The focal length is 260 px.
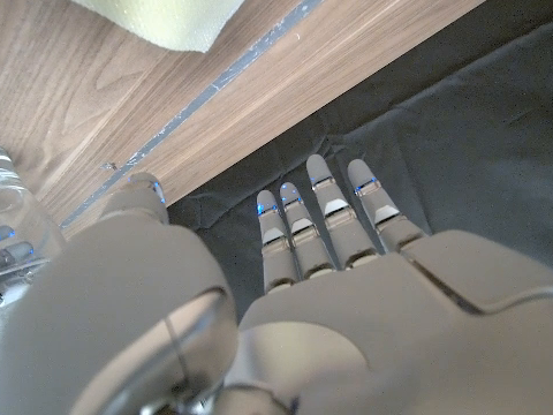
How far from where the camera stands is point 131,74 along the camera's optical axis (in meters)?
0.216

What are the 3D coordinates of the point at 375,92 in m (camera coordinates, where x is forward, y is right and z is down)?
(0.440, 0.170, -0.181)

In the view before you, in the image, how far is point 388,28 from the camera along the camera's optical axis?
321mm

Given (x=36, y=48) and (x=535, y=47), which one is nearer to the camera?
(x=36, y=48)

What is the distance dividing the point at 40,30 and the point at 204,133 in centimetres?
22.5

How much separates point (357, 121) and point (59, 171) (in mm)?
433

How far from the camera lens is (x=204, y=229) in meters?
0.695

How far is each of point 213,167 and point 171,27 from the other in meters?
0.412

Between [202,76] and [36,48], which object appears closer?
[36,48]

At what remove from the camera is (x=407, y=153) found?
417 mm

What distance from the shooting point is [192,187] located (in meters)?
0.646

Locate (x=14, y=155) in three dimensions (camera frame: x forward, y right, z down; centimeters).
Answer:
(24.7, -24.1, -4.4)

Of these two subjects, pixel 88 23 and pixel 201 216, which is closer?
pixel 88 23

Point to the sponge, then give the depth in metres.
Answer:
(172, 21), 0.155 metres

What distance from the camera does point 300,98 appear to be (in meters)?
0.408

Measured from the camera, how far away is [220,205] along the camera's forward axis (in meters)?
0.645

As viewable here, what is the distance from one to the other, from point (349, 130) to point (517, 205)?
0.268 metres

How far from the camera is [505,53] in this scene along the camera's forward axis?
1.155 ft
